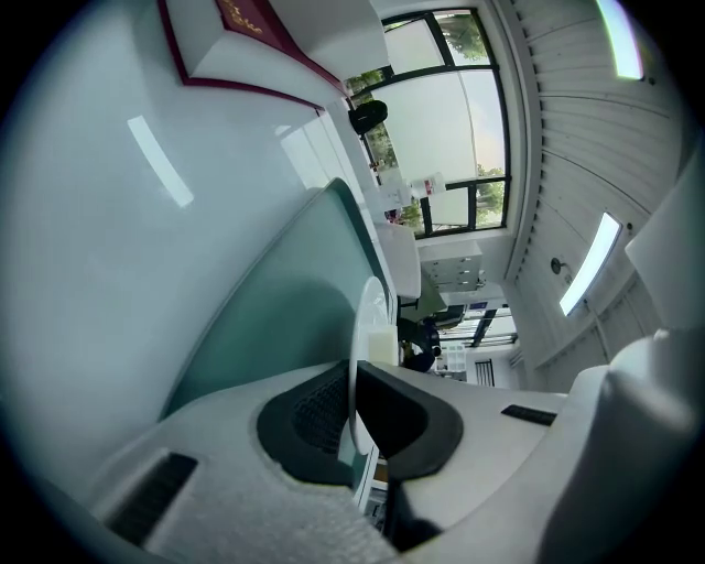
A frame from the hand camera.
Query: What's the additional depth of the spot at pixel (438, 253) compared with the spot at pixel (266, 219)?
Result: The spot at pixel (438, 253) is farther by 256.0 cm.
Query: Let me know the depth of the spot at pixel (260, 251).
Result: Around 9.5 cm.
Query: Compute the depth of the spot at pixel (469, 206) in camera coordinates.
Result: Roughly 244.2 cm from the viewpoint.
Query: Taking 700 cm as the threshold, is the spot at pixel (447, 324) beyond it from the camera?
Result: No
Query: Say the depth of the spot at pixel (344, 295).
Result: 18.9 cm.
Query: In this picture, how far from the camera is the spot at pixel (275, 186)?
Result: That's 10.9 cm.
